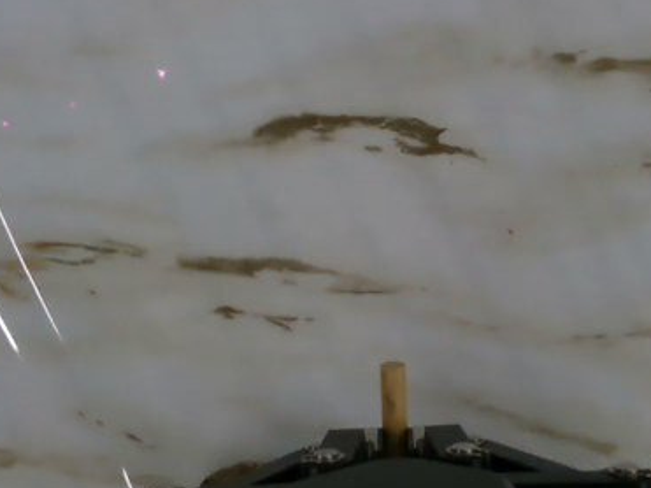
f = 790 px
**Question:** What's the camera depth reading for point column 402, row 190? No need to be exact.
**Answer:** 390 mm

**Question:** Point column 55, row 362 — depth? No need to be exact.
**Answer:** 409 mm

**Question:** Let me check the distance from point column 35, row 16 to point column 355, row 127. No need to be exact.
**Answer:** 161 mm

